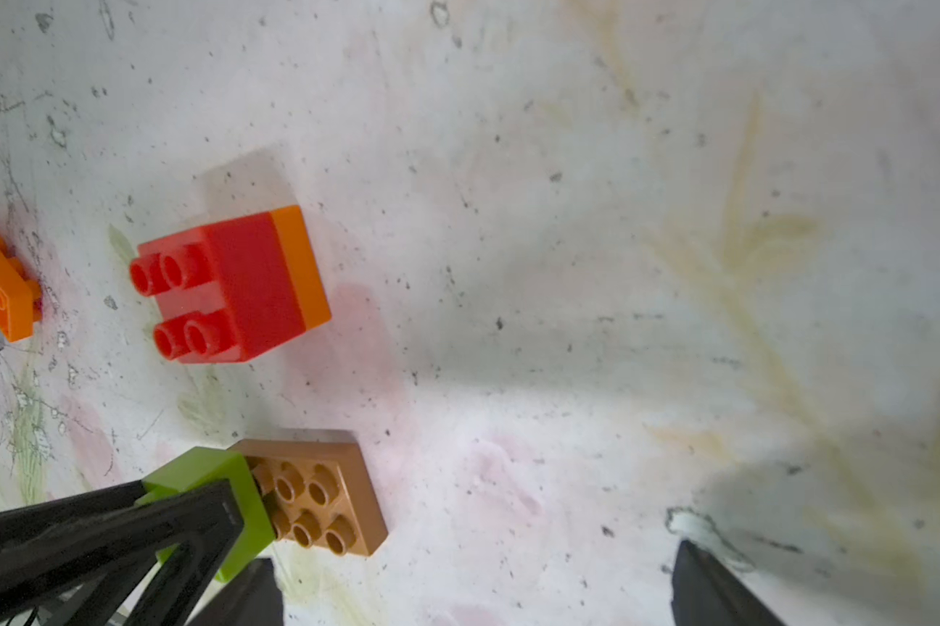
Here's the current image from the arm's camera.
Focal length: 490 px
gripper has to go left to reach the square lime-green studded plastic brick at (x=201, y=466)?

Yes

How far away along the pointing direction is the square lime-green studded plastic brick at (x=201, y=466) from the gripper fingertips? Tell me briefly.

5.7 cm ahead.

